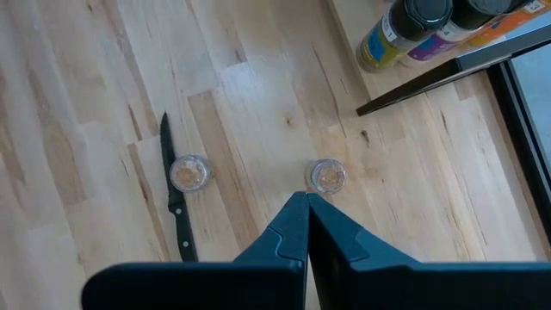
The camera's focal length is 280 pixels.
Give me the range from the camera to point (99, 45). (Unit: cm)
33.7 centimetres.
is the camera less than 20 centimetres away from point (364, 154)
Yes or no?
No.
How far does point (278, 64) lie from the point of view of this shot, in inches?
14.2 inches.
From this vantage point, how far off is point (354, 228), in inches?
2.9 inches.
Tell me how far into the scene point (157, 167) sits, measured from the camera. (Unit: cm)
33.7 centimetres.
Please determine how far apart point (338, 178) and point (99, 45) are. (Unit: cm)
32.8 centimetres.
